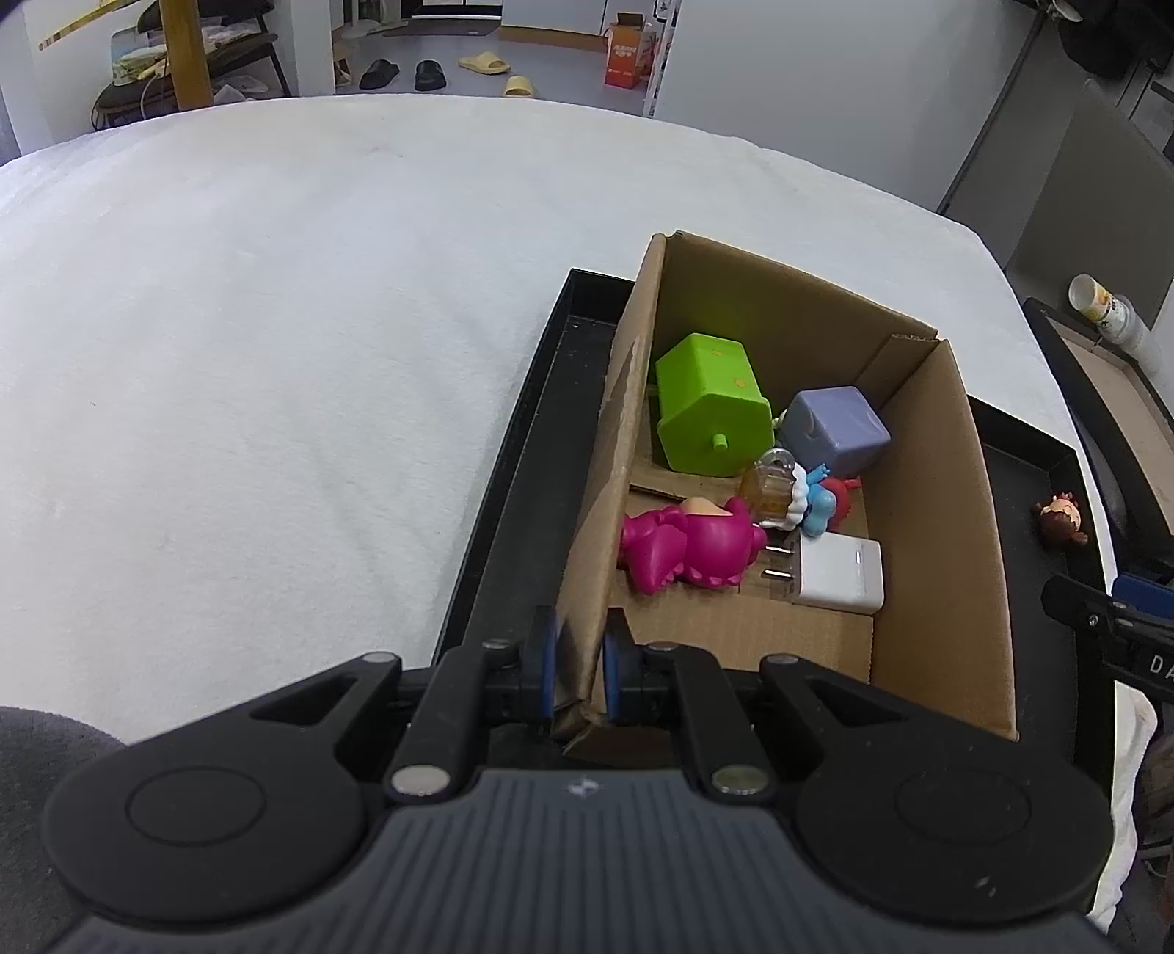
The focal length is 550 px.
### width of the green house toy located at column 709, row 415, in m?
0.046 meters

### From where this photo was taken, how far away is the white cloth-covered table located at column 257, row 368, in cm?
25.7 centimeters

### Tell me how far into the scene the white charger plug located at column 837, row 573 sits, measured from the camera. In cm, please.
21.0 centimeters

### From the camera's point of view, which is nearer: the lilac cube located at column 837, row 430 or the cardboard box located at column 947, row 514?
the cardboard box

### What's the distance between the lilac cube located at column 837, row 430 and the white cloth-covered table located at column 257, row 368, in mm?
292 millimeters

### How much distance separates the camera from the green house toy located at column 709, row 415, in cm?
21.4 centimeters

